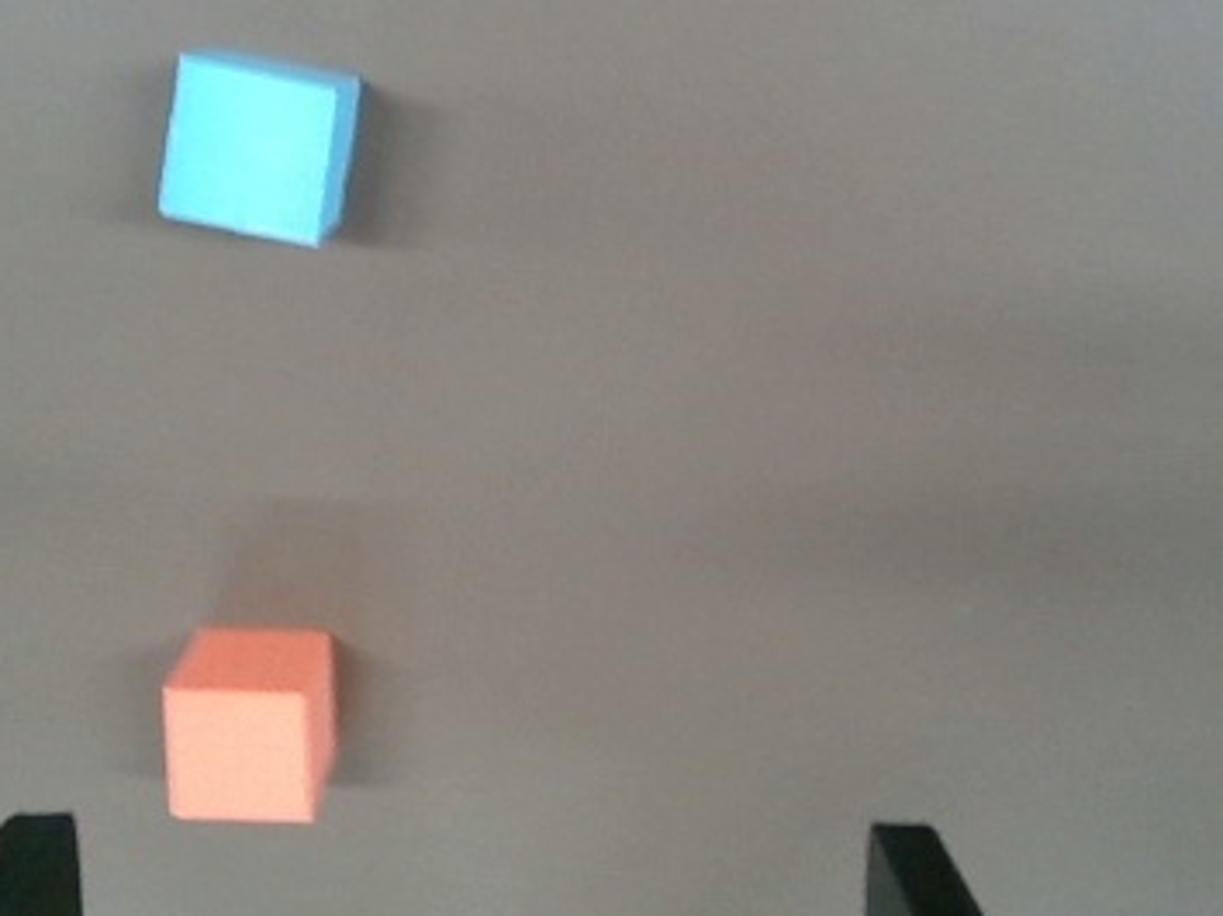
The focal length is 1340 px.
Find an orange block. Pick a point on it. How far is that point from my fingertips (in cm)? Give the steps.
Where the fingertips would meet: pixel (487, 851), depth ≈ 16.4 cm
Orange block: pixel (247, 696), depth ≈ 56.7 cm
Forward = object depth − fingertip depth = 56.7 − 16.4 = 40.3 cm
Right of the fingertips ≈ -12.9 cm
Down from the fingertips ≈ 8.1 cm
Straight-line distance = √(forward² + right² + down²) = √(40.3² + (-12.9)² + 8.1²) = 43.1 cm
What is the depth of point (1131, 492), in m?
0.602
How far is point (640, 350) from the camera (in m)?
0.584
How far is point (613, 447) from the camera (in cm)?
59.6
